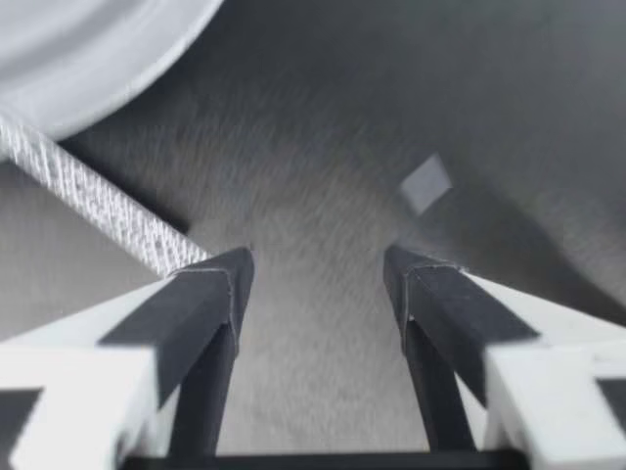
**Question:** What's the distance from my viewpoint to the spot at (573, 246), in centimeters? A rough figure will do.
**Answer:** 31

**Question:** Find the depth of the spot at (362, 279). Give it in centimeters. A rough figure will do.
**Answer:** 27

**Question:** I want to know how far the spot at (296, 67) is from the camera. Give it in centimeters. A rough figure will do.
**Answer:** 23

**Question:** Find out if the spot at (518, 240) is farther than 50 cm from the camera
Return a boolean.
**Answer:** False

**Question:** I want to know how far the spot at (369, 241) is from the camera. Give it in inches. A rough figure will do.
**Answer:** 10

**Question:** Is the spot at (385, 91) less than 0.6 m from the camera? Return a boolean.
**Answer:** True

